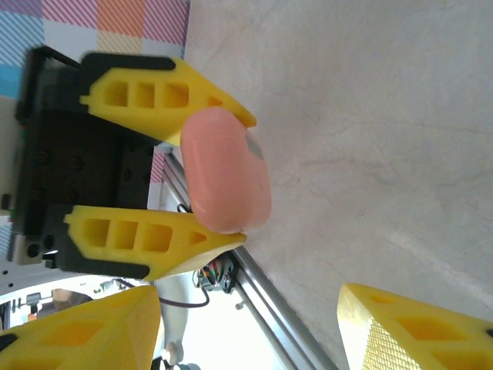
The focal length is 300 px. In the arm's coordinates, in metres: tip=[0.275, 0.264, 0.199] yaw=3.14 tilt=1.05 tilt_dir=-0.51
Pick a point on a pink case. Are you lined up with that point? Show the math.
Pink case: pixel (226, 175)
Spot straight below the gripper: (490, 233)
Gap right in the picture ≈ -0.005 m
Gap up in the picture ≈ 0.039 m
Picture right, in the arm's axes = (cos(yaw), sin(yaw)) = (cos(3.14), sin(3.14)) = (-1.000, 0.002)
Picture up, in the arm's axes = (-sin(yaw), cos(yaw)) = (-0.002, -1.000)
Move = gap right × picture right + gap up × picture up = -0.005 × (-1.000, 0.002) + 0.039 × (-0.002, -1.000) = (0.005, -0.039) m
Target = tip + move = (0.275, 0.264) + (0.005, -0.039) = (0.280, 0.225) m
Length of the move = √(0.005² + (-0.039)²) = 0.039 m
Lined up (within 0.02 m)? 0.039 ≥ 0.02, so no
